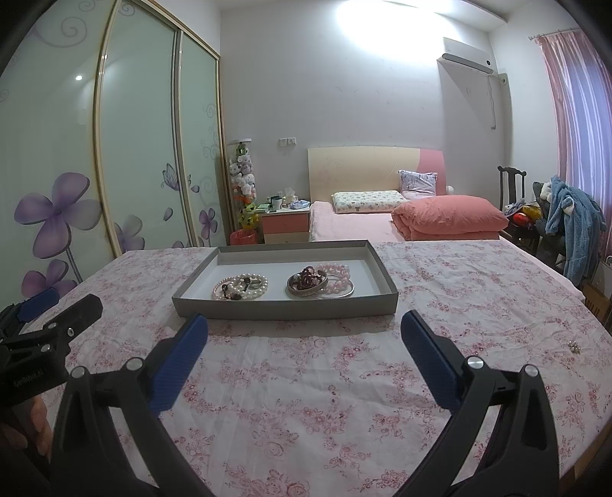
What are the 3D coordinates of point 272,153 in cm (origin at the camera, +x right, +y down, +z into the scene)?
(-33.2, -96.8, 222.9)

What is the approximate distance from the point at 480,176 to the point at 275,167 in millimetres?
2404

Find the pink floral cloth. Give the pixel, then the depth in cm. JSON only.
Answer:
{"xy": [306, 401], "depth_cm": 18.9}

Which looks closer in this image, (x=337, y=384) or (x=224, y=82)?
(x=337, y=384)

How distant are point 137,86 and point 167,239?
103.1cm

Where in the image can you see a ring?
[240,287]

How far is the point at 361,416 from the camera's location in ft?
0.550

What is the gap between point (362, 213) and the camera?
1.912 meters

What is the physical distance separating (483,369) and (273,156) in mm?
2426

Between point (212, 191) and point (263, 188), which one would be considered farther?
point (263, 188)

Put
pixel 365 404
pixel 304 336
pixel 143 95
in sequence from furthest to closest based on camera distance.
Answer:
pixel 143 95 > pixel 304 336 > pixel 365 404

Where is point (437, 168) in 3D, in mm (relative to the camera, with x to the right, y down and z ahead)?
(1398, -865, 2104)

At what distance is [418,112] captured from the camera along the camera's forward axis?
1971 mm

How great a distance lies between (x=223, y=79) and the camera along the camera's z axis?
1.923 metres

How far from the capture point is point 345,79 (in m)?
1.904

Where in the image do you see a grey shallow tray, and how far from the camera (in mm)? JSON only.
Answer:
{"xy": [282, 308], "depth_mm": 297}

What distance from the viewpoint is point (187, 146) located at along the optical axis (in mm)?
1533

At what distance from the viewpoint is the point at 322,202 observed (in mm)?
2319

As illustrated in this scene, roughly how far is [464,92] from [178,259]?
313.6 cm

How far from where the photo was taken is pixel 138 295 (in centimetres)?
37.4
